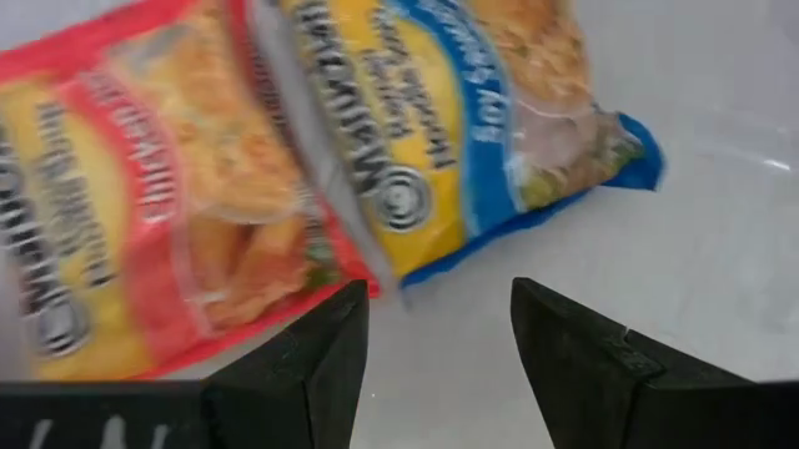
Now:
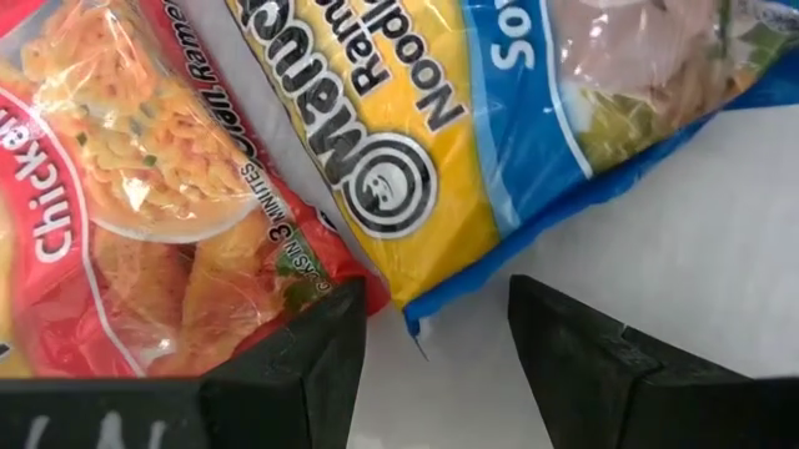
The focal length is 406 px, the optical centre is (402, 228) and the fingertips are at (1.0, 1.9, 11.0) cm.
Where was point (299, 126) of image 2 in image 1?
[343, 151]
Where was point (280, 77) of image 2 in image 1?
[335, 116]
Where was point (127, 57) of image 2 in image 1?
[224, 85]
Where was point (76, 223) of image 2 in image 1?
[175, 198]
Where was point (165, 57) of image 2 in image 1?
[247, 88]
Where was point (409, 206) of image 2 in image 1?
[413, 214]
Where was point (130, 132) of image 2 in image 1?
[221, 141]
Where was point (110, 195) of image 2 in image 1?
[202, 182]
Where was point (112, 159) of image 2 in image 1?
[207, 157]
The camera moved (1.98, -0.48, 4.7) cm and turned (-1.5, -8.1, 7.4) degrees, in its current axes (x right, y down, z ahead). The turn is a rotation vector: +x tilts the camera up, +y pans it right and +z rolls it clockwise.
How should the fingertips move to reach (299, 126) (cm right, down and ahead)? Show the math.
In image 1: (343, 151)
Lens distortion: small
Corrected for the turn = (343, 151) rotated by (1.5, 8.1, -7.4) degrees = (390, 145)
Disparity in x = 390 - 299 = 91 px
Pixels from centre = 390 - 402 = -12 px
Depth = (focal length * move right - pixels from centre * move ahead) / disparity = (406 * 1.98 - (-12) * 4.7) / 91 = (803.88 - (-56.4)) / 91 = 860.28 / 91 = 9.5 cm
Right of the camera = (x - centre x) * depth / focal length = (299 - 402) * 9.5 / 406 = -2.4 cm
Down from the camera = (y - centre y) * depth / focal length = (126 - 228) * 9.5 / 406 = -2.4 cm
Offset = (right, down, depth) - fingertips = (-2.4, -2.4, 9.5) - (1.0, 1.9, 11.0) = (-3.4, -4.3, -1.5) cm
Would closing now pinch that exact spot? no
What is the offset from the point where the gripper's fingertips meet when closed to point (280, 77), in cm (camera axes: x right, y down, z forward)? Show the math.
In image 1: (335, 116)
Lens distortion: small
Corrected for the turn = (335, 116) rotated by (1.5, 8.1, -7.4) degrees = (378, 112)
Disparity in x = 378 - 280 = 98 px
Pixels from centre = 378 - 402 = -24 px
Depth = (focal length * move right - pixels from centre * move ahead) / disparity = (406 * 1.98 - (-24) * 4.7) / 98 = (803.88 - (-112.8)) / 98 = 916.68 / 98 = 9.4 cm
Right of the camera = (x - centre x) * depth / focal length = (280 - 402) * 9.4 / 406 = -2.8 cm
Down from the camera = (y - centre y) * depth / focal length = (77 - 228) * 9.4 / 406 = -3.5 cm
Offset = (right, down, depth) - fingertips = (-2.8, -3.5, 9.4) - (1.0, 1.9, 11.0) = (-3.8, -5.4, -1.6) cm
Would closing now pinch that exact spot? no
